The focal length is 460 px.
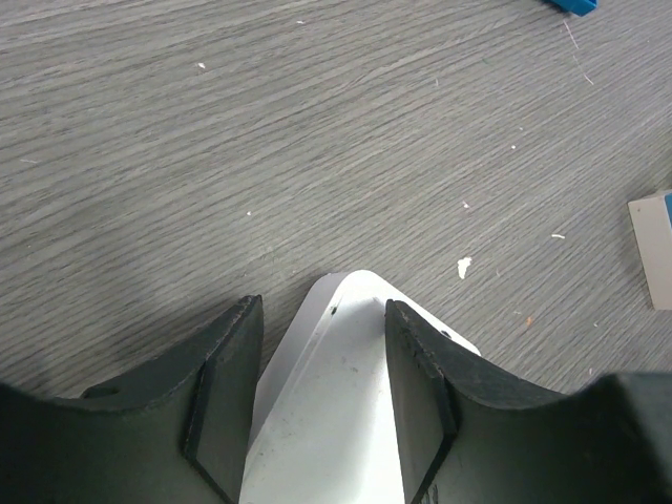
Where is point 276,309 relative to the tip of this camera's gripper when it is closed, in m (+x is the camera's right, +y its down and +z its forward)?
(-0.016, 0.001, 0.008)

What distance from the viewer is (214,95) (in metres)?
0.155

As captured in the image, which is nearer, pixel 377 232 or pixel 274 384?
pixel 274 384

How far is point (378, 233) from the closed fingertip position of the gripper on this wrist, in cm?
4.5

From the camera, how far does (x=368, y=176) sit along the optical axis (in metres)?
0.180

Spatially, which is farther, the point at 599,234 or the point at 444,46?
the point at 599,234

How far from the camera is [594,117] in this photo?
9.94 inches

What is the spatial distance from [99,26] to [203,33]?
32 millimetres

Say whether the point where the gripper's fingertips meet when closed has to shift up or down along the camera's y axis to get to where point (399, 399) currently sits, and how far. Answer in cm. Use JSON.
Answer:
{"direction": "down", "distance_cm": 1.8}

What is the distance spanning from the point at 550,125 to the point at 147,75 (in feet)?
0.635

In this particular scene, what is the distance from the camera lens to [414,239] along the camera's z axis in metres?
0.187

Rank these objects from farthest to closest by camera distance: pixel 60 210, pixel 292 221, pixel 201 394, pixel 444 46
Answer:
pixel 444 46 > pixel 292 221 > pixel 60 210 > pixel 201 394

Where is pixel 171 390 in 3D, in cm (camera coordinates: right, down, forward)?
(-2.6, 2.2, 7.2)

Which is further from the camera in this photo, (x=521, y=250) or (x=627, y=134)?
(x=627, y=134)

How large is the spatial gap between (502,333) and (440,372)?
13.4 cm

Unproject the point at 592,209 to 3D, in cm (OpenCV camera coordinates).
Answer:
(13.8, -2.3, 24.4)

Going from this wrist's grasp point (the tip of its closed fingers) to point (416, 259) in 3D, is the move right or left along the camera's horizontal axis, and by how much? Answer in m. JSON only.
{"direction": "right", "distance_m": 0.038}

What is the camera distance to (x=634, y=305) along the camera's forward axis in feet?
0.828

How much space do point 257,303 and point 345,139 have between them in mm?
77

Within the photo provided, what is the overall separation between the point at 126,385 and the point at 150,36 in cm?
12.0

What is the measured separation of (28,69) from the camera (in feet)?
0.426

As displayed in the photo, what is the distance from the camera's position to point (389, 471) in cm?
14.4

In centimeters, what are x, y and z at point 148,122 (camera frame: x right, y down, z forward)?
(-6.0, -4.1, 14.4)

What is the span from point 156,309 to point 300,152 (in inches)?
2.93

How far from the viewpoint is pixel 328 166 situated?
17.2 cm

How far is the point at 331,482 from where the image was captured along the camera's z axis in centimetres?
13.4

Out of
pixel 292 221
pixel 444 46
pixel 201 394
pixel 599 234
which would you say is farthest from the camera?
pixel 599 234
